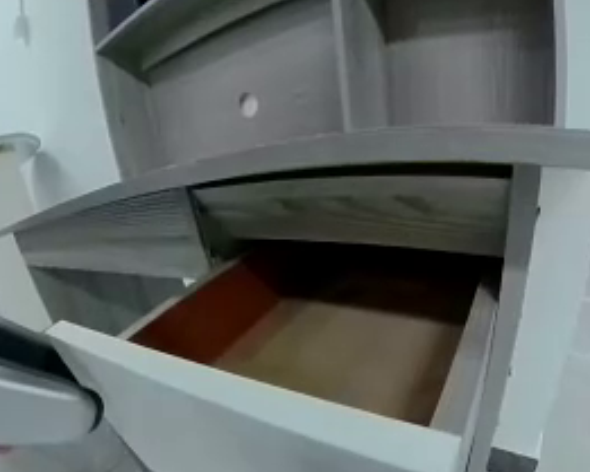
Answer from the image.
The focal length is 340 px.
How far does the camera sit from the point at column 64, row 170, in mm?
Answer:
1422
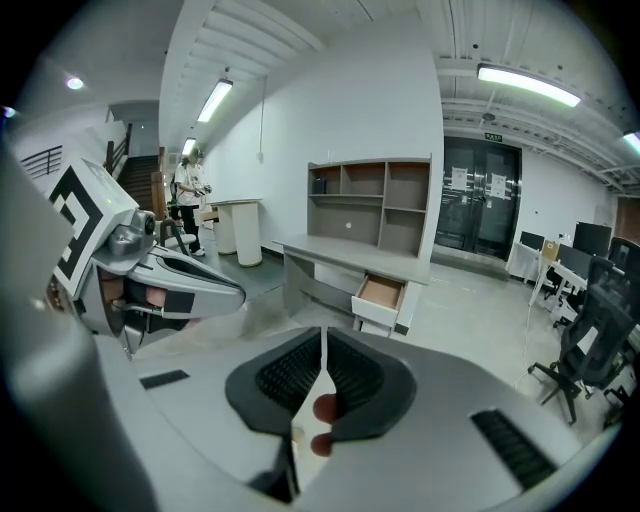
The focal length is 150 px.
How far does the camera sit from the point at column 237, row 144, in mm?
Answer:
1970
